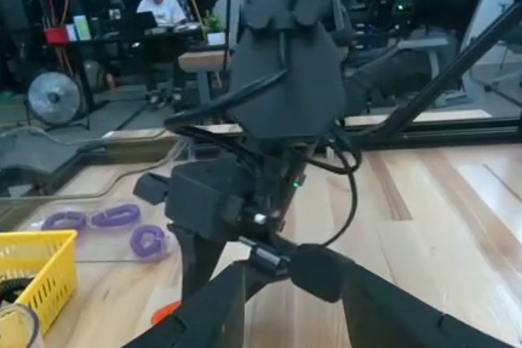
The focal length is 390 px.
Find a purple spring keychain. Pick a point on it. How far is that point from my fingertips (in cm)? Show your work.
Where the fingertips would meet: at (297, 284), depth ≈ 11.0 cm
Purple spring keychain: at (119, 216), depth ≈ 47.7 cm
Forward = object depth - fingertip depth = 47.7 - 11.0 = 36.7 cm
Right of the fingertips ≈ -18.2 cm
Down from the fingertips ≈ -1.9 cm
Distance = √(forward² + right² + down²) = √(36.7² + (-18.2)² + (-1.9)²) = 41.0 cm
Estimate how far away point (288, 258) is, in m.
0.274
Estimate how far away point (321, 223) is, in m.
0.446
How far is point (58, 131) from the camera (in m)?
3.580
